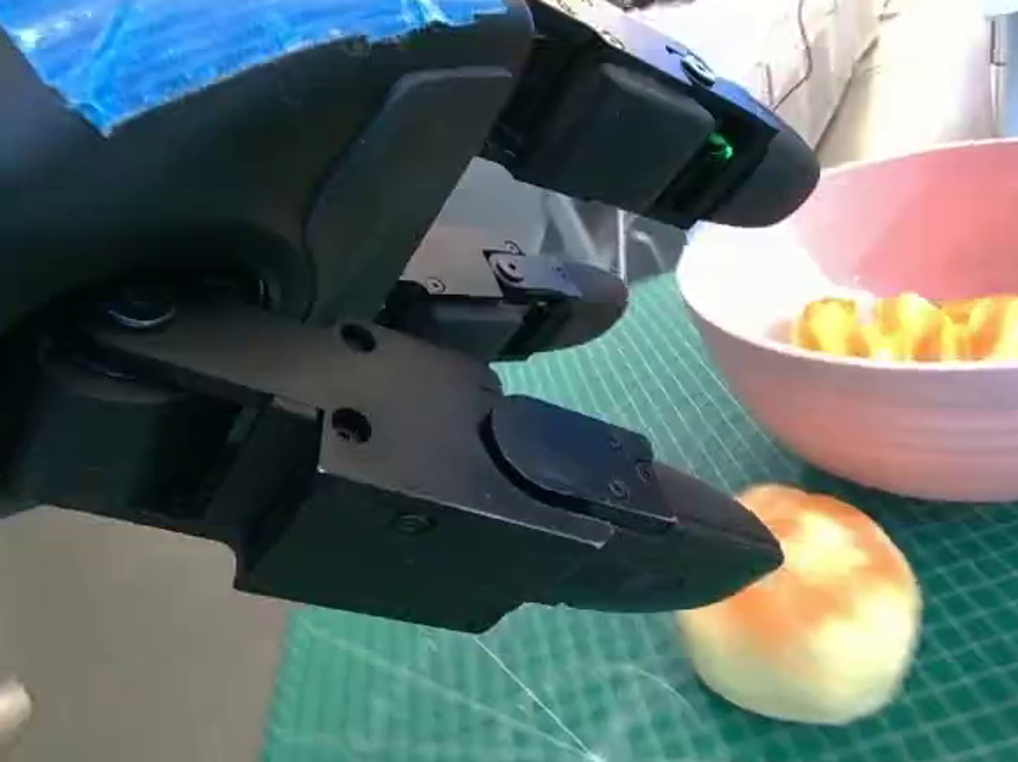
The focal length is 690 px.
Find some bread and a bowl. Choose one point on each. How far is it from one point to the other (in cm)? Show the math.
Bread: pixel (810, 645), depth ≈ 19.6 cm
Bowl: pixel (955, 221), depth ≈ 32.9 cm
Gap across the image ≈ 19.9 cm
Depth gap = 32.9 - 19.6 = 13.3 cm
Distance = √(gap across the image² + depth gap²) = √(19.9² + 13.3²) = 23.9 cm
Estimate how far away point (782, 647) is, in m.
0.199
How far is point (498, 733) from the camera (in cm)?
24.1
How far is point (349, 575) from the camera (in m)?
0.071
